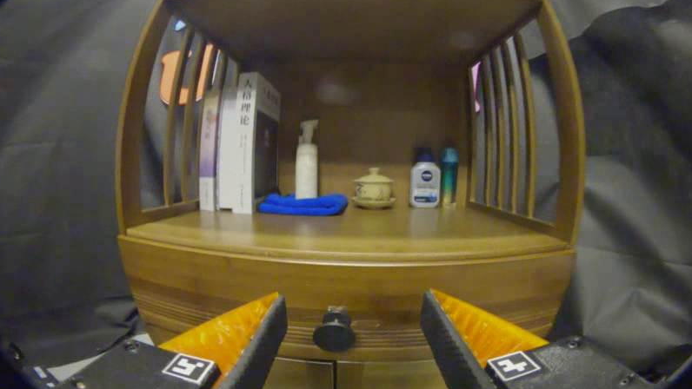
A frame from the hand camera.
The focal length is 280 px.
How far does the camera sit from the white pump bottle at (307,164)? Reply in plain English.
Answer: Looks like 54.7 cm.
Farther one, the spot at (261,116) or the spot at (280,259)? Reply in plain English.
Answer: Probably the spot at (261,116).
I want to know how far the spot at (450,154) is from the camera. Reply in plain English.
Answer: The spot at (450,154) sits about 54.9 cm away.
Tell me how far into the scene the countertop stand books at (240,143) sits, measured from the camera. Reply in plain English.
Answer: 42.6 cm.
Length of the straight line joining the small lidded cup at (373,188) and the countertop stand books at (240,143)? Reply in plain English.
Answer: Straight line: 25.3 cm.
